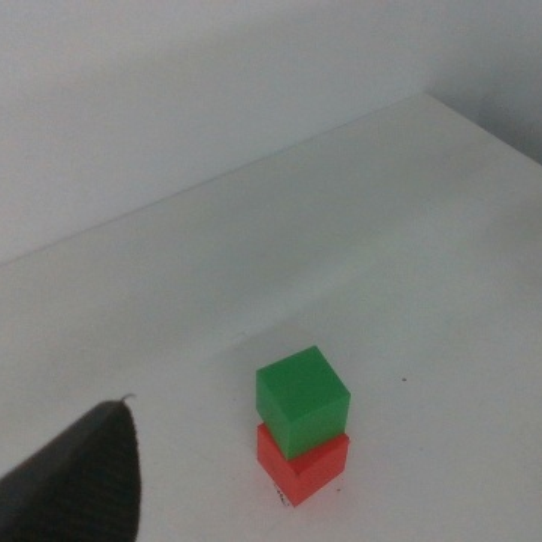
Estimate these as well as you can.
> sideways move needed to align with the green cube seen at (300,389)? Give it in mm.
left by 19 mm
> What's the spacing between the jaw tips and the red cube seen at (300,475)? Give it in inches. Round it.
approx. 15 in
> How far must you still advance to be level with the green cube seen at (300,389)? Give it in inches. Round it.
approx. 12 in
